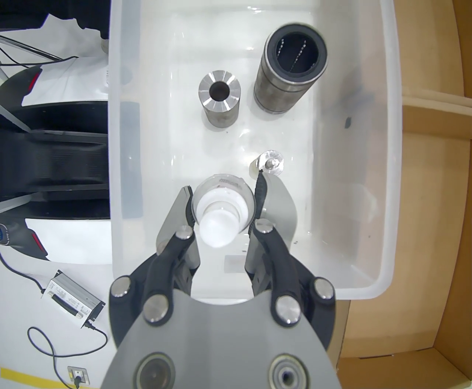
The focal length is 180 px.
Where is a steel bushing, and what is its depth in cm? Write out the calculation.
Pixel: (220, 97)
Edges: (198, 96), (239, 101)
Apparent span = sqrt((239 - 198)^2 + (101 - 96)^2) = 41 px
Actual span ≈ 3.6 cm
Distance = focal length * actual span / apparent span = 180 * 3.6 / 41 = 15.8 cm
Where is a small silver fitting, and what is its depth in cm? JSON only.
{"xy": [271, 163], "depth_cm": 16.3}
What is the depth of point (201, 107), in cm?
20.4
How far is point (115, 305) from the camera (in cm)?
6.2
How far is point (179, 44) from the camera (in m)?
0.200
